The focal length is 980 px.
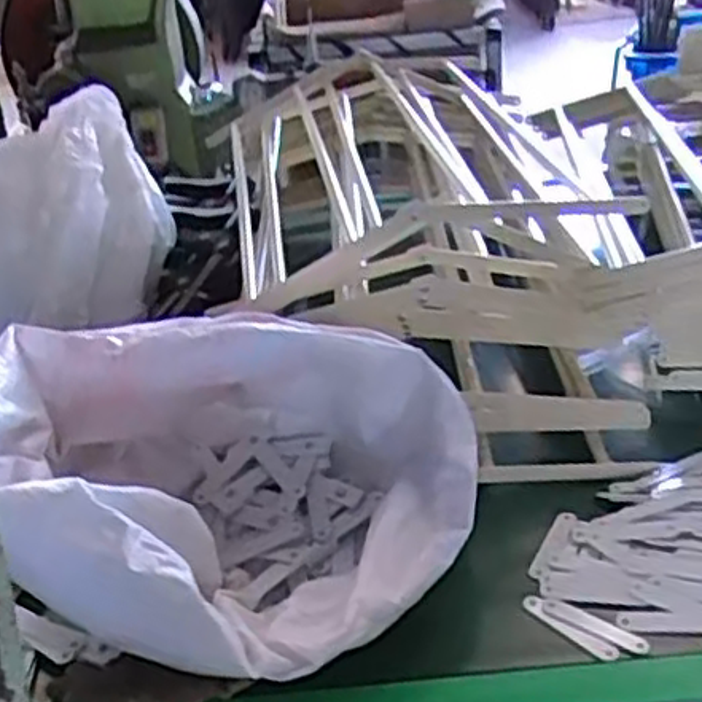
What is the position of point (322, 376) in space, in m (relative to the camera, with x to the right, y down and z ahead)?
(-0.025, 0.022, 0.854)

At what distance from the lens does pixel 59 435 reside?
31.10 inches

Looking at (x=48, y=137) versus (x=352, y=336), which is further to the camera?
(x=48, y=137)

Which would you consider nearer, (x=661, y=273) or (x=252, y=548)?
(x=252, y=548)

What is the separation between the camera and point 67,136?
1100mm

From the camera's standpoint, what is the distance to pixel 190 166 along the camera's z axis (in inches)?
78.83

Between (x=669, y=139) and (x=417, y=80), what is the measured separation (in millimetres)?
407

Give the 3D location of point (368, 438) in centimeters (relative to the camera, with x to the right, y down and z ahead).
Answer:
(1.6, 8.0, 89.5)

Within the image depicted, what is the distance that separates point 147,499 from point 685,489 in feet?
1.610

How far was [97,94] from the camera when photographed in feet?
3.877

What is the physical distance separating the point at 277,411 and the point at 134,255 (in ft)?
1.141

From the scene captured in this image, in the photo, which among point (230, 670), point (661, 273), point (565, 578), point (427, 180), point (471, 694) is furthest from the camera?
point (427, 180)

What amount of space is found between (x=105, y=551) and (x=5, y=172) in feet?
1.938

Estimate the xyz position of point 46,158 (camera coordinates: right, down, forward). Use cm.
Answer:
(-33.5, -21.2, 107.8)

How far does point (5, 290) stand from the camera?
107.0 cm

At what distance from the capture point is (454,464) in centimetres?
81.8

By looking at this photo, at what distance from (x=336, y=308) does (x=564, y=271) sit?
23.1cm

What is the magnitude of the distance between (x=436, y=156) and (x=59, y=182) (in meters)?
0.537

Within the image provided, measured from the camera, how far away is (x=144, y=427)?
82.3cm

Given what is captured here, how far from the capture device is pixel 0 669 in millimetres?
189

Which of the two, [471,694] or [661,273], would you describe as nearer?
[471,694]

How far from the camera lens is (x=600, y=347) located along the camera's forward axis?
3.309 feet

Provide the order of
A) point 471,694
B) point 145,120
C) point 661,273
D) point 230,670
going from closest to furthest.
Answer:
point 230,670 < point 471,694 < point 661,273 < point 145,120
